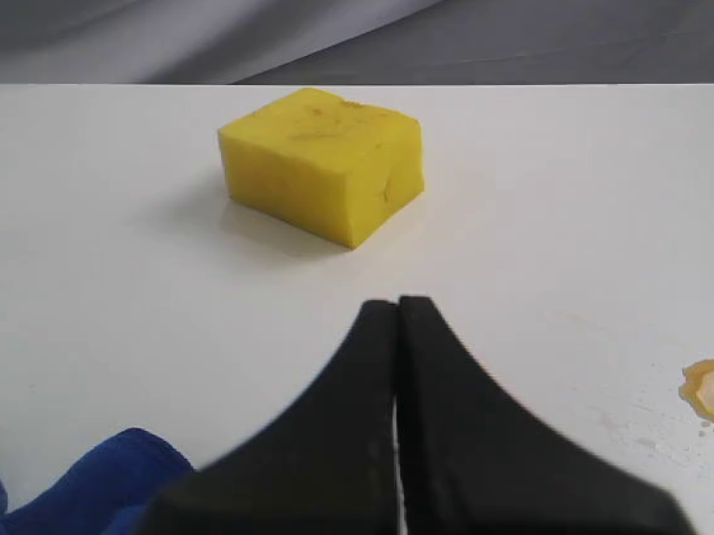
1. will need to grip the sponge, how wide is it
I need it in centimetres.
Approx. 15 cm.
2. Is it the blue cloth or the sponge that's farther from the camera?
The sponge.
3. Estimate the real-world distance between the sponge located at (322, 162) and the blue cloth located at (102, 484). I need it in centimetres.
Approx. 23 cm.
